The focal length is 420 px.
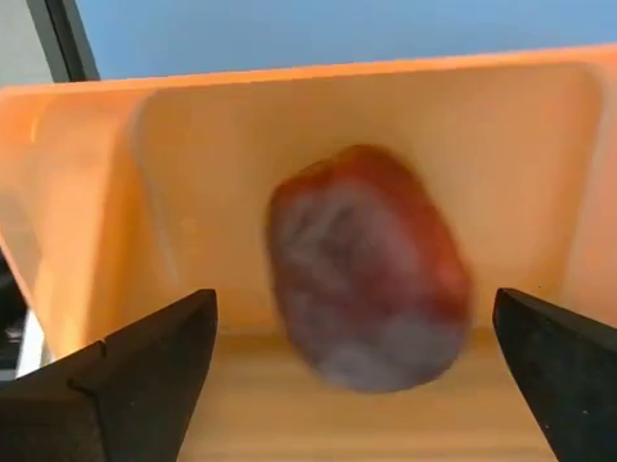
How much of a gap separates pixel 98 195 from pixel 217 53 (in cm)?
6.6

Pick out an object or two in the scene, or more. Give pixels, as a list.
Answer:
- orange bin [288,128]
- dark red fruit [370,282]

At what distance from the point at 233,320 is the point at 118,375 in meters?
0.126

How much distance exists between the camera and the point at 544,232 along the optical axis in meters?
0.161

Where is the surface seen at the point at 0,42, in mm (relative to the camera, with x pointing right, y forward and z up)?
(-489, 659, 299)

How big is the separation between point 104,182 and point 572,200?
16.8 cm

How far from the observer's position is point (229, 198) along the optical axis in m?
0.161

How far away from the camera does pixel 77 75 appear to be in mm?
148

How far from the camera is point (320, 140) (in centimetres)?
14.8

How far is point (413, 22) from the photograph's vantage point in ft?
0.466

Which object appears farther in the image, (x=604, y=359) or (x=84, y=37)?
(x=84, y=37)

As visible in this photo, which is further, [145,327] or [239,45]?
[239,45]

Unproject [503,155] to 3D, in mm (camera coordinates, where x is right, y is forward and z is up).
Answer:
(71, 148, 27)

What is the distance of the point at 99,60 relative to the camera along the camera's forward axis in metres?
0.155

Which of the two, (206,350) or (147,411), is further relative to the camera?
(206,350)

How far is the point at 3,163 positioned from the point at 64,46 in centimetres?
7.0

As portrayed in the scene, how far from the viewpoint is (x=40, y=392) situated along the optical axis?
2.22 inches

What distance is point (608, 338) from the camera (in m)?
0.073
